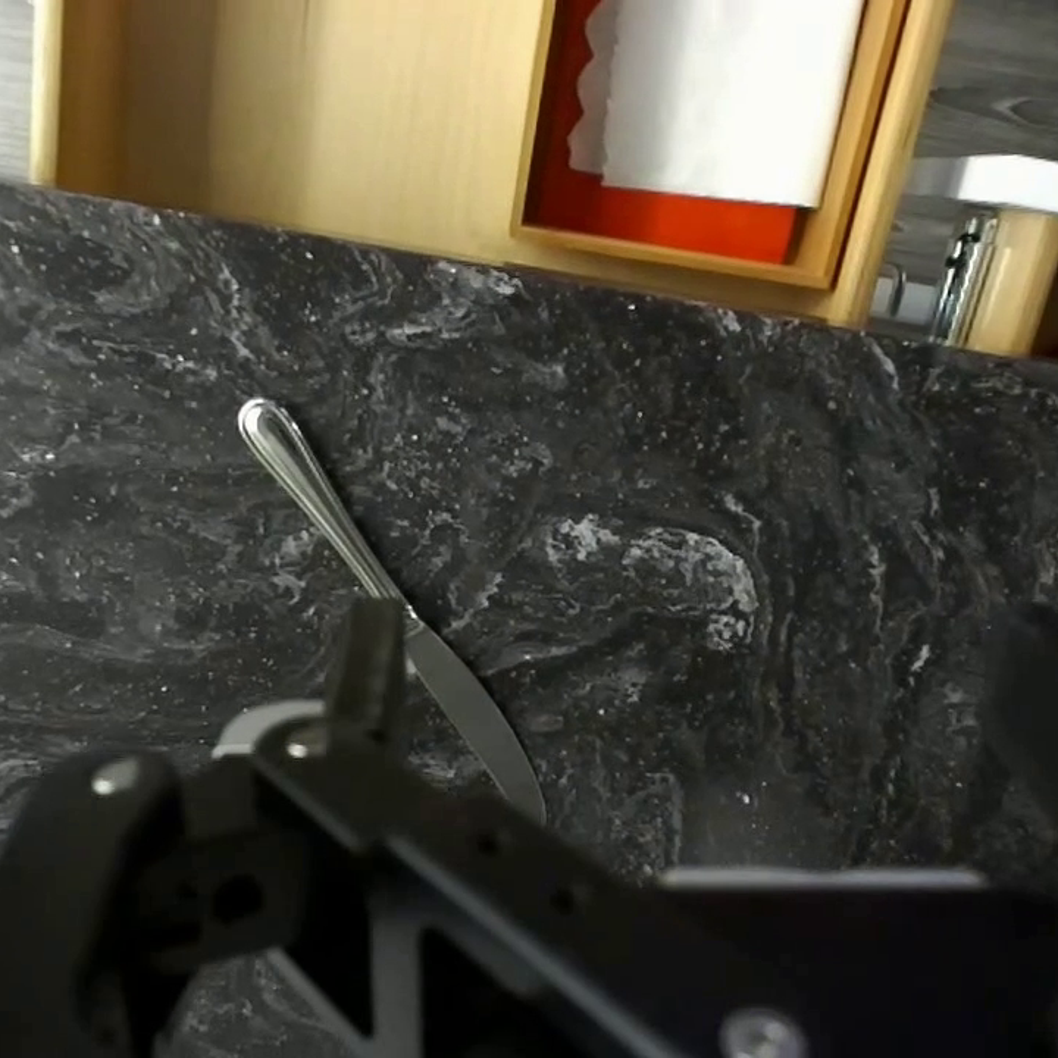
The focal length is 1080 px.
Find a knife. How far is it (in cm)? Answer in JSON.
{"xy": [331, 513], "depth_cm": 43.7}
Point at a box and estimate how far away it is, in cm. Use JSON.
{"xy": [666, 249], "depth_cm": 51.0}
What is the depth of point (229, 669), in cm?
46.8
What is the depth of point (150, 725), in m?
0.477
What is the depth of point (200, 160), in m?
0.547
